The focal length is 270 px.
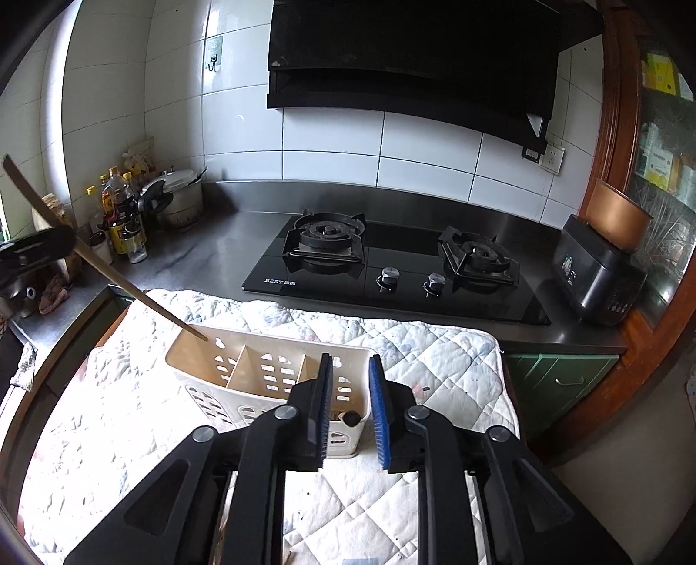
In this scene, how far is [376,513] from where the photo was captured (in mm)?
226

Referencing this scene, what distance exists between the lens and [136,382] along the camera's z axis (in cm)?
31.7

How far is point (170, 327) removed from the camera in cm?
42.1

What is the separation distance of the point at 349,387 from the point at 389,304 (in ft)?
1.03

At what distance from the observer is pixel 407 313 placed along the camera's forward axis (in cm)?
54.0

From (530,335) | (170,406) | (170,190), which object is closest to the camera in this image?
(170,406)

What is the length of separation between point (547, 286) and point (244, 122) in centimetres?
114.6

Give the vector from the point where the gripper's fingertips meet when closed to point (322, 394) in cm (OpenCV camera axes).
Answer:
(-1.0, 0.0, -3.5)

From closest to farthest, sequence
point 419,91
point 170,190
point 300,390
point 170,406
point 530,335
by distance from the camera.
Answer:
1. point 300,390
2. point 170,406
3. point 530,335
4. point 419,91
5. point 170,190

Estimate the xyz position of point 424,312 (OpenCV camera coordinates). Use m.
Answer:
(0.162, 0.034, 0.546)

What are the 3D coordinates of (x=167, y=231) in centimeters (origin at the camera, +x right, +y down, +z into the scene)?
(-64.2, -23.2, 78.2)

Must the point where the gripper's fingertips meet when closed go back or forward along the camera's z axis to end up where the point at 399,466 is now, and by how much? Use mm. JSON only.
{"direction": "back", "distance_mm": 64}

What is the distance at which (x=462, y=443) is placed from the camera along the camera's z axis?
68mm

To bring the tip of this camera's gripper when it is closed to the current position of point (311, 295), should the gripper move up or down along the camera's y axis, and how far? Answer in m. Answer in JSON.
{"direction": "up", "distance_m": 0.039}

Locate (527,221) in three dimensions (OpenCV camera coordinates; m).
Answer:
(0.679, -0.283, 0.811)

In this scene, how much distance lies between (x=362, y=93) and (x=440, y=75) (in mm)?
239

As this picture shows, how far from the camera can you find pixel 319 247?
0.68 meters

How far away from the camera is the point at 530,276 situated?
709 mm

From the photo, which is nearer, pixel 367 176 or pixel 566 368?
pixel 566 368

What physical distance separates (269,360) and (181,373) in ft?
0.31

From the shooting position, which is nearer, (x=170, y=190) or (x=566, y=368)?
(x=566, y=368)

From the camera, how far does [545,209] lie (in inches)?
31.07

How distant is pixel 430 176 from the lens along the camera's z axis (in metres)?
0.81

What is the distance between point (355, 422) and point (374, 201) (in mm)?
787

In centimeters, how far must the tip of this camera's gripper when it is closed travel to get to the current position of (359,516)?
22.9

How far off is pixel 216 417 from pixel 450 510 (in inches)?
11.20
